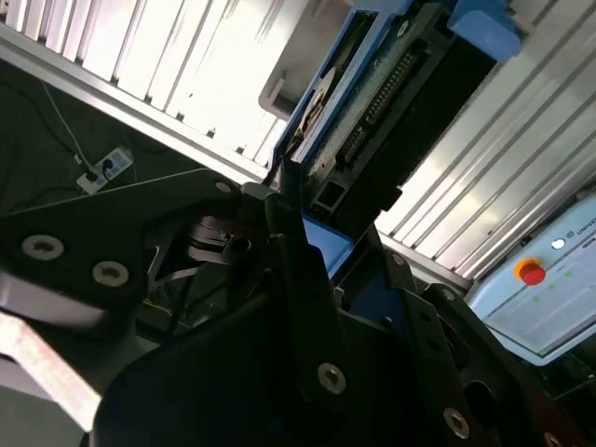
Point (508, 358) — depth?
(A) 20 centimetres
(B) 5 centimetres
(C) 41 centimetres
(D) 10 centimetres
(D)
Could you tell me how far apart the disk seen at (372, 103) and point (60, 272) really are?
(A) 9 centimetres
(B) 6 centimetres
(A)
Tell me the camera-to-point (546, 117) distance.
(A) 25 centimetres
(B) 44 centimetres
(B)
